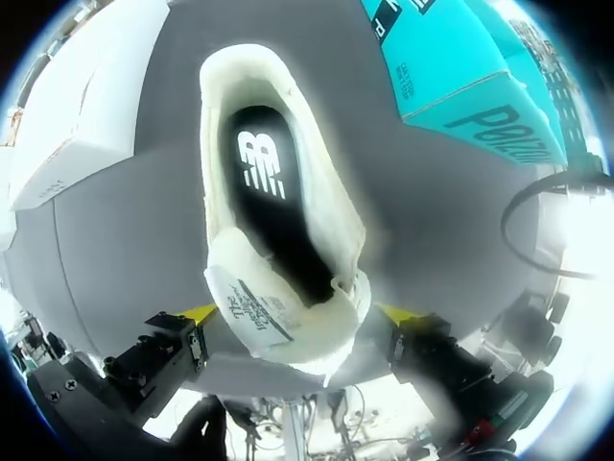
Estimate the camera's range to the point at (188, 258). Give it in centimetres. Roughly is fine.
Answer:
20 centimetres
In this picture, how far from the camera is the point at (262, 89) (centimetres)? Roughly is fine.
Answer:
11 centimetres
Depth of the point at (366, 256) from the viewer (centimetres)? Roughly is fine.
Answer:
22 centimetres
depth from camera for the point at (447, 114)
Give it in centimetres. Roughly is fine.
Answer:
15 centimetres
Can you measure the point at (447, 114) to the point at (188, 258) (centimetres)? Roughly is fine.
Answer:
32 centimetres
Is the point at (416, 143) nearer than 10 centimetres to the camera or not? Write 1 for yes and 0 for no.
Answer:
0
